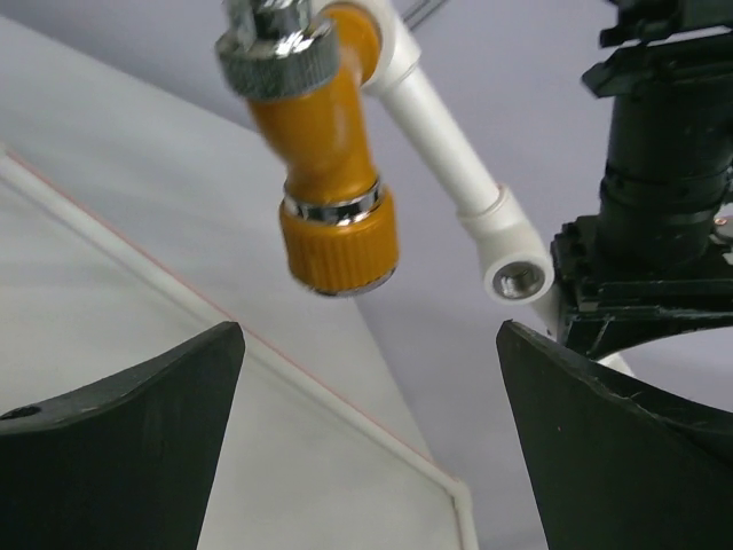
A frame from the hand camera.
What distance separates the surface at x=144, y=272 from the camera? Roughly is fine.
around 20in

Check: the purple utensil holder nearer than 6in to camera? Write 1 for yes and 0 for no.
no purple utensil holder in this image

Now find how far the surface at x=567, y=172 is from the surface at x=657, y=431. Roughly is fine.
around 31in

